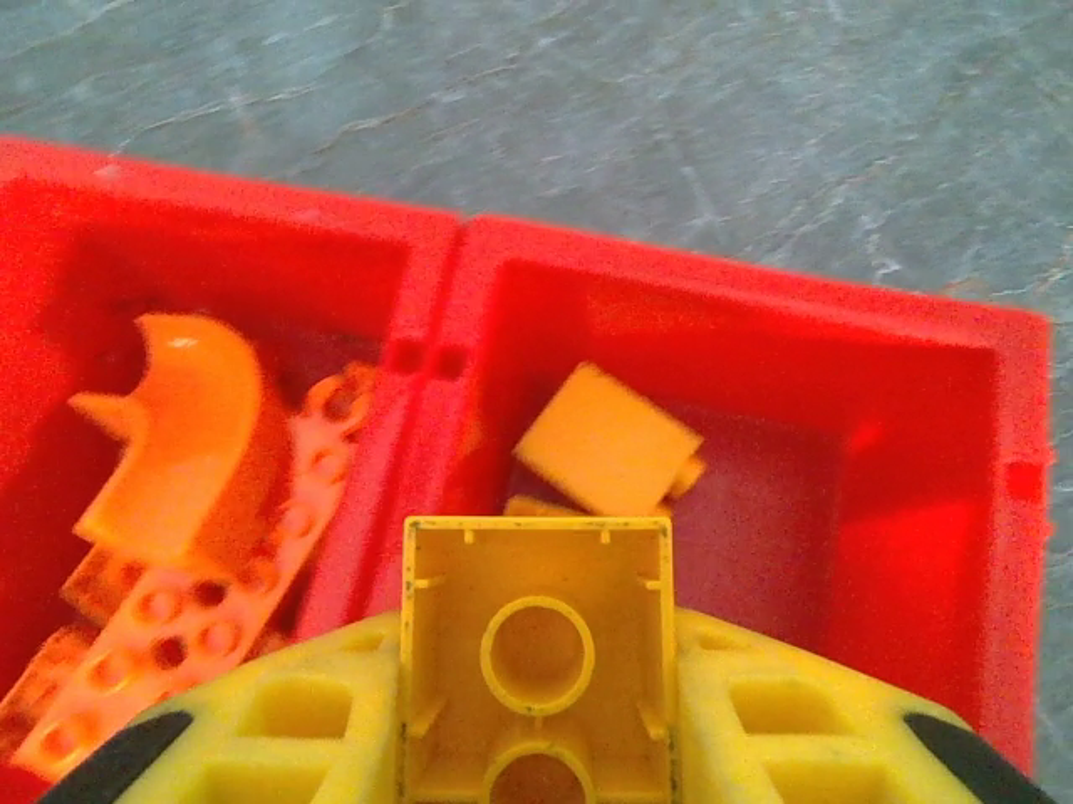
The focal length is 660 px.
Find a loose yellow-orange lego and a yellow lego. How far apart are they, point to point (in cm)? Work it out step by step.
Loose yellow-orange lego: pixel (607, 443), depth ≈ 17.1 cm
Yellow lego: pixel (537, 627), depth ≈ 8.3 cm
Gap in the image plane ≈ 2.4 cm
Depth gap = 17.1 − 8.3 = 8.8 cm
Total distance = √(gap in the image plane² + depth gap²) = √(2.4² + 8.8²) = 9.1 cm
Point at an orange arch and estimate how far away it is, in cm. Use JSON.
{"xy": [186, 429], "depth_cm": 15.4}
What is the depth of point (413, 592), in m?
0.08
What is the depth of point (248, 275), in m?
0.18
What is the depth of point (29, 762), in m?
0.14
